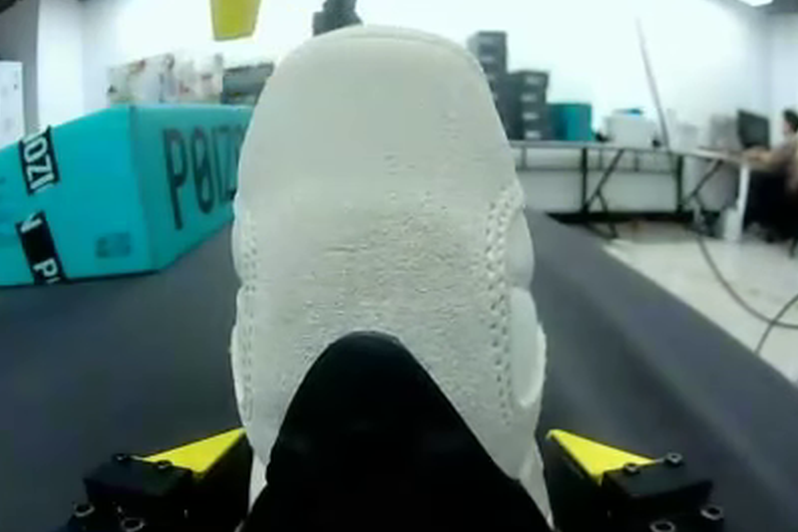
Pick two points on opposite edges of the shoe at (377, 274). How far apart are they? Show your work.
True size ≈ 6.3 cm
Endpoints: (239, 278), (532, 271)
Size in pixels = √((532 − 239)² + (278 − 271)²) = 293 px
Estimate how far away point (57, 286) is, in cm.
33.7
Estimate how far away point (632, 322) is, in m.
0.213
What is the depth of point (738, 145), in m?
2.967
